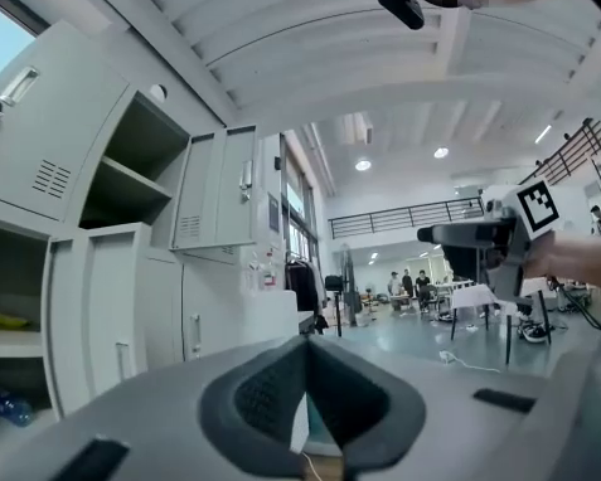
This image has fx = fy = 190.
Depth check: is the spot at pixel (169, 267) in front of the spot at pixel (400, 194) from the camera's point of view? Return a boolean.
true
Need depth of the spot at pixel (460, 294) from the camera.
The spot at pixel (460, 294) sits about 1.95 meters away.
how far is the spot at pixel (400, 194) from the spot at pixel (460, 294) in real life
roughly 4.07 meters
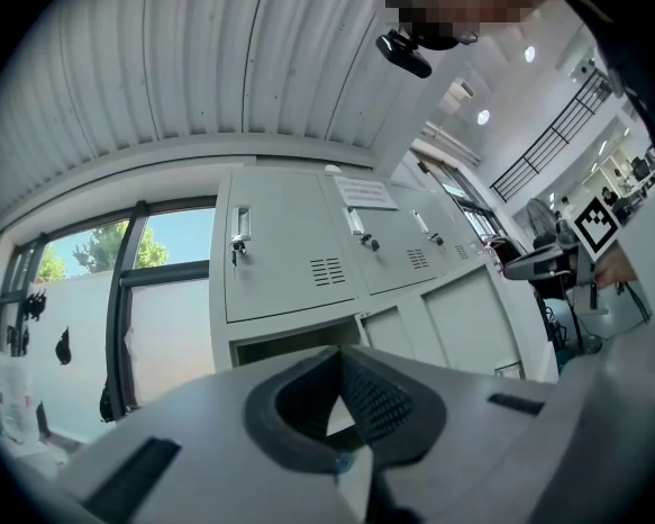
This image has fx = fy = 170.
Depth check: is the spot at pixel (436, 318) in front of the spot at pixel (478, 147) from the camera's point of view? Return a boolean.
true
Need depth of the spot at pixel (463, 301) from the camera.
The spot at pixel (463, 301) sits about 0.19 meters away.
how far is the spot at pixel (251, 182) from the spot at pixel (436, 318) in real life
roughly 0.53 meters
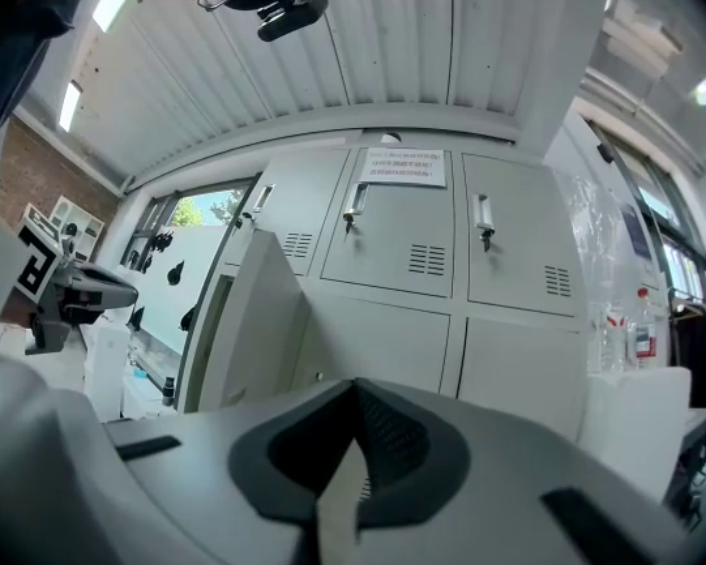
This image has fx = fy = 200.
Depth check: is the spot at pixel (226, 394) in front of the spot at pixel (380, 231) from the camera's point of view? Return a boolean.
true
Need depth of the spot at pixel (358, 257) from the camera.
The spot at pixel (358, 257) sits about 0.40 meters away.
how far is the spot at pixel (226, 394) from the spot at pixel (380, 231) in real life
roughly 0.38 meters
